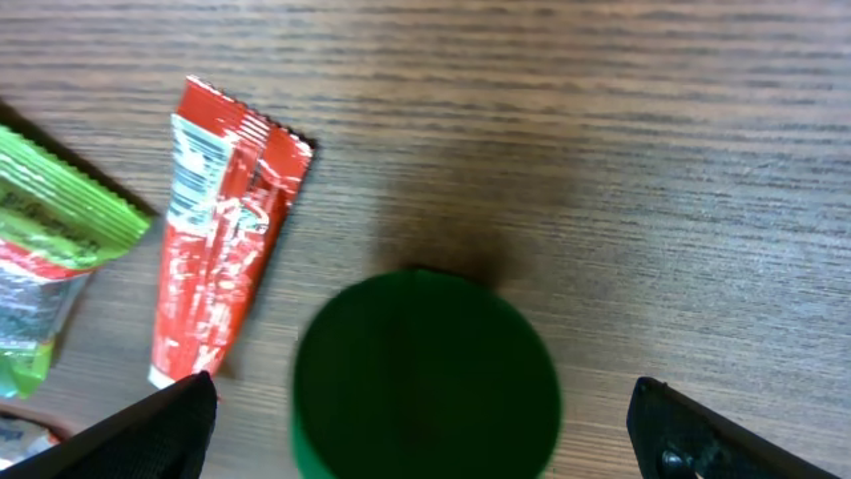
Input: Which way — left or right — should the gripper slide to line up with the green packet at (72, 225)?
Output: left
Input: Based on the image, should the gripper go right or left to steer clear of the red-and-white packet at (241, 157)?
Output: right
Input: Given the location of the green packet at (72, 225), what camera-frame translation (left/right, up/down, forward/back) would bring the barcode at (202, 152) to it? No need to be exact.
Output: left: 2 inches / down: 1 inch / forward: 1 inch
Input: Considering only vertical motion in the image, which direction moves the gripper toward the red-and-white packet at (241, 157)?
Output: up
